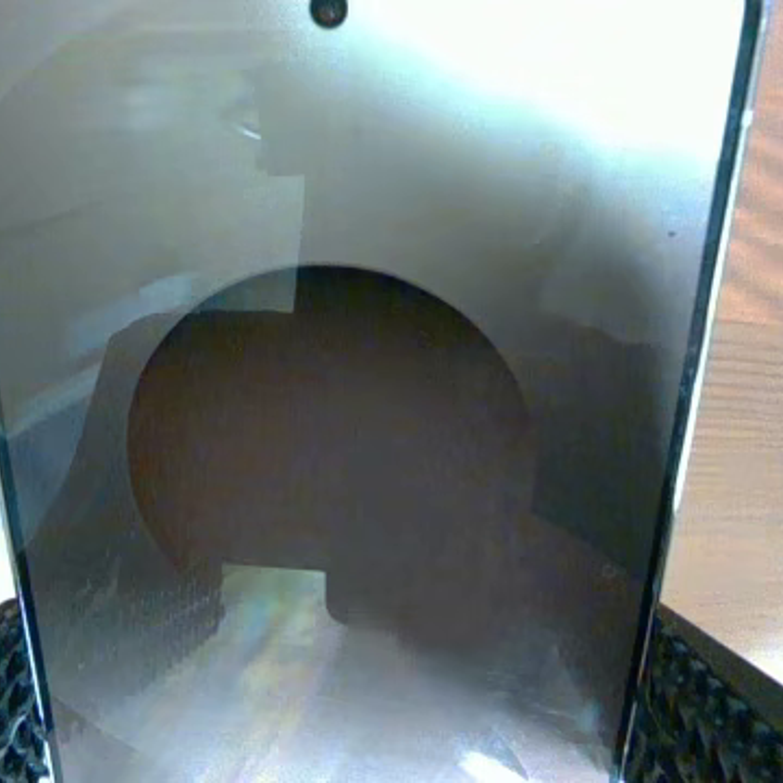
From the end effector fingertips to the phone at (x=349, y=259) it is 53 millimetres.
